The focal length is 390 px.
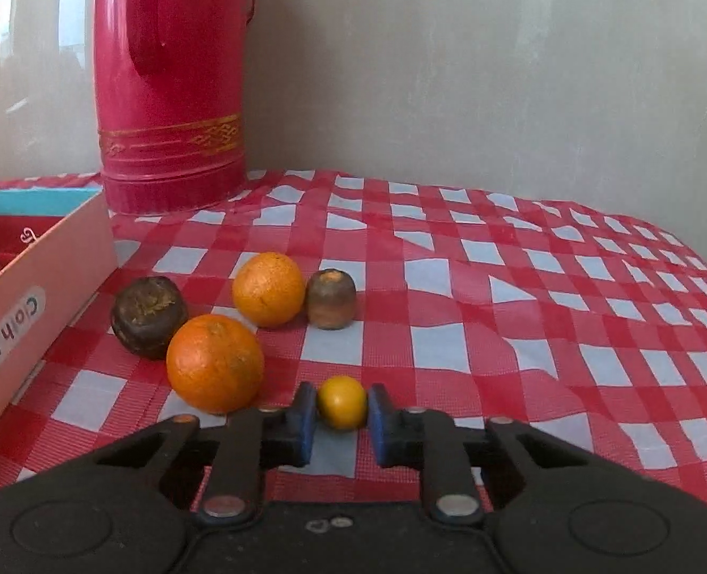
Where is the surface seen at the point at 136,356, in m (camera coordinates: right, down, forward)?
(-0.107, 0.034, 0.174)

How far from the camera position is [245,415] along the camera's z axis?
0.301 feet

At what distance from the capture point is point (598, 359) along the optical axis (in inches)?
7.93

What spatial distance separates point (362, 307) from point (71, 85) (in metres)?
0.481

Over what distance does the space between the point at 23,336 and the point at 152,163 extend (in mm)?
187

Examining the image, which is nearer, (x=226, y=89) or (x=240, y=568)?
(x=240, y=568)

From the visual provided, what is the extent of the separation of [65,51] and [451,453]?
22.84 inches

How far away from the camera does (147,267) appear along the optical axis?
0.783 ft

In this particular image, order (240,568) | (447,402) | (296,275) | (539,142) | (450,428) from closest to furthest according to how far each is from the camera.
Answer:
1. (240,568)
2. (450,428)
3. (447,402)
4. (296,275)
5. (539,142)

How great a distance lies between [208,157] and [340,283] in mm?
188

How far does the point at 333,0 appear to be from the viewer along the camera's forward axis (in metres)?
0.333

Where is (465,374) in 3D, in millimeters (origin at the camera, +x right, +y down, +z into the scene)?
(54, 42, 184)

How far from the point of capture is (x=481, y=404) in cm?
16.9

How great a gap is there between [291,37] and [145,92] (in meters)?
0.182

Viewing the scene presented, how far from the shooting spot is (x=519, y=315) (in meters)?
0.223

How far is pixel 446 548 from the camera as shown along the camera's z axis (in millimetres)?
46

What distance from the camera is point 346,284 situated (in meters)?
0.202

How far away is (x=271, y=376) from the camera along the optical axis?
0.176 m

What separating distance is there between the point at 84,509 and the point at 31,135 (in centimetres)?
60.2

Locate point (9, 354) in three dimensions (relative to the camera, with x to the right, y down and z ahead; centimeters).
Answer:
(-16.0, 3.0, 13.1)

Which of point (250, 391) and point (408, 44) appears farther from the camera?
point (408, 44)

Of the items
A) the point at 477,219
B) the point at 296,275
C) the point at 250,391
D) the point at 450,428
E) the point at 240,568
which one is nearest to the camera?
the point at 240,568

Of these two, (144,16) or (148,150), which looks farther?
(148,150)
